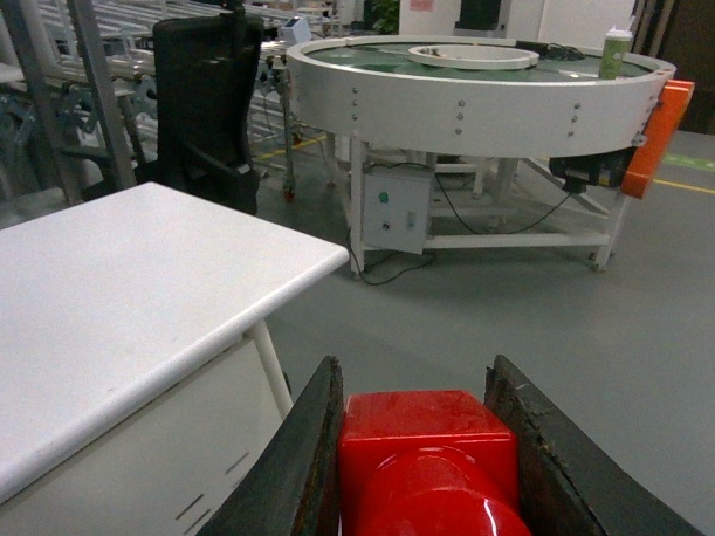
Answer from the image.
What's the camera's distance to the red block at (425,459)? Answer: It's roughly 2.9 in from the lens.
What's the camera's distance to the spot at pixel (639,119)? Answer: It's roughly 67.3 in from the lens.
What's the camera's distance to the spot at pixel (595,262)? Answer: It's roughly 84.7 in from the lens.
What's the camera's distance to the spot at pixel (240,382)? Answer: It's roughly 29.7 in from the lens.
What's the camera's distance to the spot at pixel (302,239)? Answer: It's roughly 28.7 in from the lens.
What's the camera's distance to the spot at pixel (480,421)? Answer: It's roughly 3.2 in from the lens.
